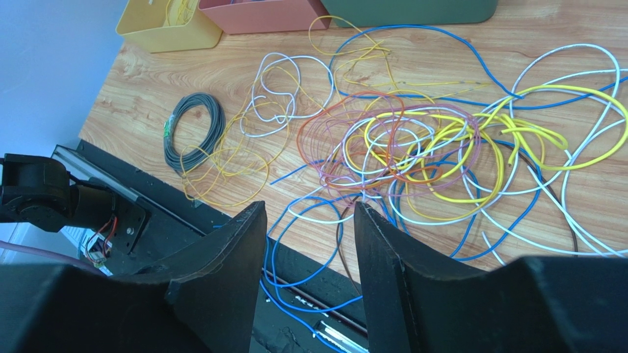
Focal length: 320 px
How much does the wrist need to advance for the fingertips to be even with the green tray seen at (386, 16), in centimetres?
27.0cm

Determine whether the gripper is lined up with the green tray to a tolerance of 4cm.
nope

